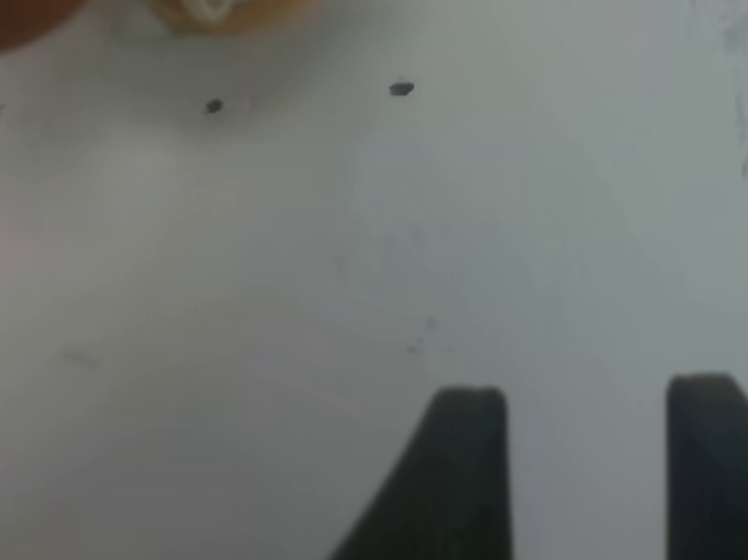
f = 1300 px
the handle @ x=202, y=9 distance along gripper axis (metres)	0.381
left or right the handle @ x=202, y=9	left
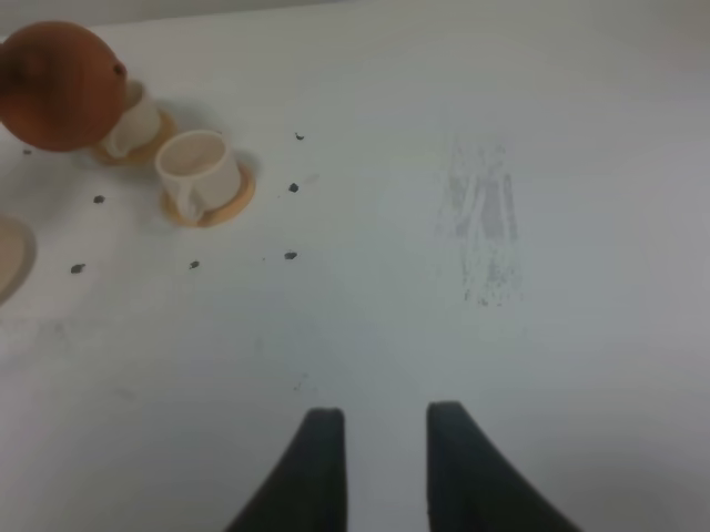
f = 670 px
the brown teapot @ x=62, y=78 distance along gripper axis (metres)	0.343
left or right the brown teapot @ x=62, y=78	left
